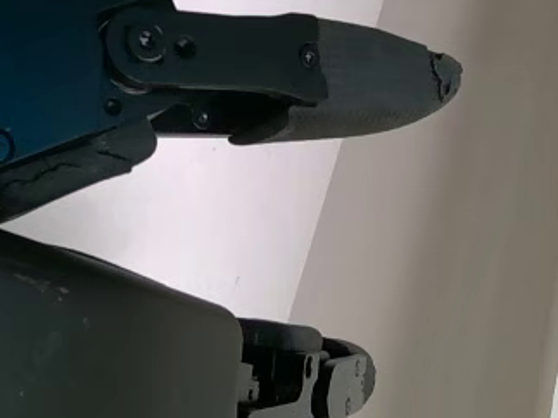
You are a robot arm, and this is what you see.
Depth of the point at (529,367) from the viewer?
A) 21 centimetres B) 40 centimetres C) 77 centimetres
C
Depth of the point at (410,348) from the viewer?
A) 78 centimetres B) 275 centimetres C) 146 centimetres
A
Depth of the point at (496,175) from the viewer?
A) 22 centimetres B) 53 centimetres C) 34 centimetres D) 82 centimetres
D
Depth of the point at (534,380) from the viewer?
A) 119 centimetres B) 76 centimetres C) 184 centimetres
B
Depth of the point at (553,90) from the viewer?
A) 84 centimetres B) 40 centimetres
A
